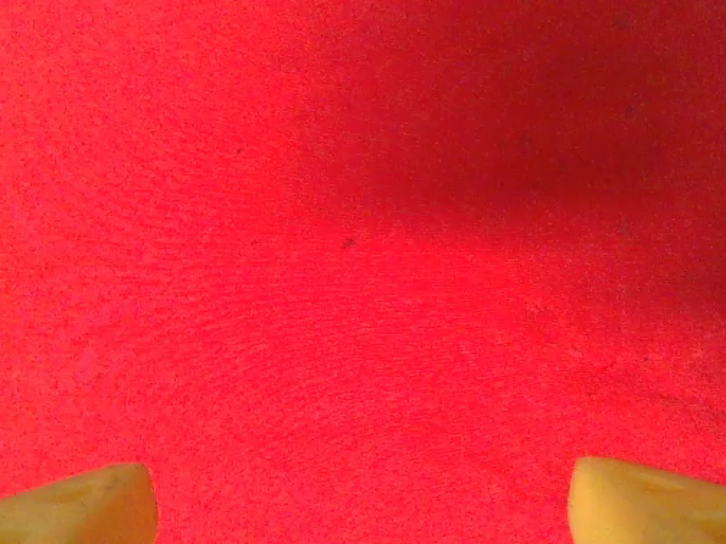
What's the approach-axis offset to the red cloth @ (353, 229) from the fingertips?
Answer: 80 millimetres
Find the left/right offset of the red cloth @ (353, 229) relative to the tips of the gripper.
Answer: left: 1 millimetre
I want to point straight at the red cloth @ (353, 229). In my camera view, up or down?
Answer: up
